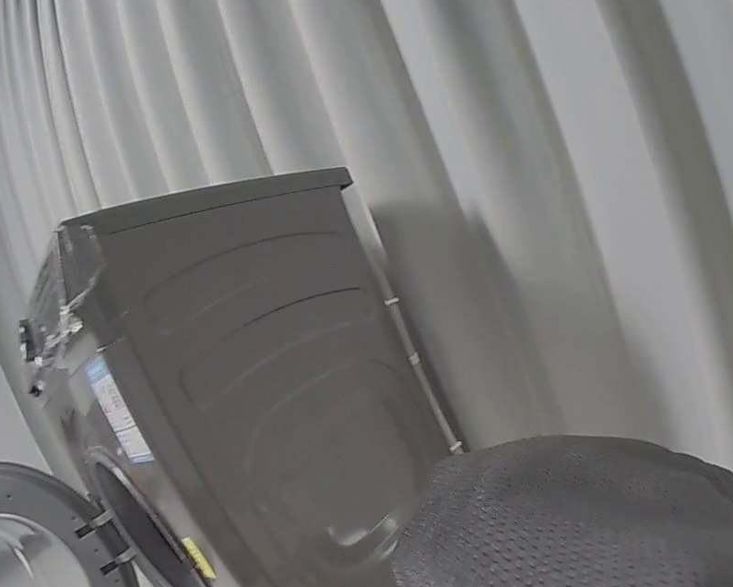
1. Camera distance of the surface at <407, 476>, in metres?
The surface at <407, 476> sits about 0.67 m away.
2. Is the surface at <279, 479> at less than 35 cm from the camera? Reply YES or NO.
NO.
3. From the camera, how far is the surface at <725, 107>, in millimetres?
The camera is 503 mm from the surface at <725, 107>.
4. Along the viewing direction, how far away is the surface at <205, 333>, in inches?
Somewhere near 21 in.
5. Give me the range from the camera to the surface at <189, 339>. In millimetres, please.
Roughly 531 mm from the viewpoint.
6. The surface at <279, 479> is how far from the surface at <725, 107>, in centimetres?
Roughly 74 cm.
